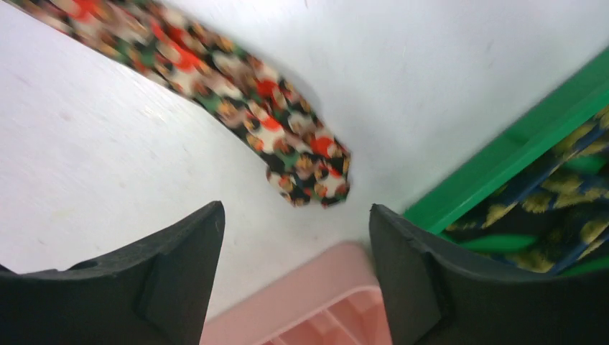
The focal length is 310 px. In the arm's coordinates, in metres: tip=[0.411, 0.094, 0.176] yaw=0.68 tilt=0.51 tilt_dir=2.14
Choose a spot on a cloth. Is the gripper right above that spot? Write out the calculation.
Cloth: at (136, 30)
Going straight down, the gripper lands at: (288, 134)
Offset right in the picture ≈ -0.123 m
Offset up in the picture ≈ 0.088 m
Picture right, in the arm's axes = (cos(yaw), sin(yaw)) = (cos(0.68), sin(0.68)) = (0.778, 0.629)
Picture up, in the arm's axes = (-sin(yaw), cos(yaw)) = (-0.629, 0.778)
Move = offset right × picture right + offset up × picture up = -0.123 × (0.778, 0.629) + 0.088 × (-0.629, 0.778) = (-0.151, -0.009) m
Target = tip + move = (0.411, 0.094) + (-0.151, -0.009) = (0.260, 0.085) m
Length of the move = √((-0.151)² + (-0.009)²) = 0.151 m
Lined up (within 0.02 m)? 0.151 ≥ 0.02, so no
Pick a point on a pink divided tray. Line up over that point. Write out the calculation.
Pink divided tray: at (318, 308)
Going straight down, the gripper lands at: (288, 134)
Offset right in the picture ≈ 0.024 m
Offset up in the picture ≈ -0.150 m
Picture right, in the arm's axes = (cos(yaw), sin(yaw)) = (cos(0.68), sin(0.68)) = (0.778, 0.629)
Picture up, in the arm's axes = (-sin(yaw), cos(yaw)) = (-0.629, 0.778)
Move = offset right × picture right + offset up × picture up = 0.024 × (0.778, 0.629) + (-0.150) × (-0.629, 0.778) = (0.113, -0.102) m
Target = tip + move = (0.411, 0.094) + (0.113, -0.102) = (0.524, -0.008) m
Length of the move = √(0.113² + (-0.102)²) = 0.152 m
Lined up to begin with (within 0.02 m)? 0.152 ≥ 0.02, so no
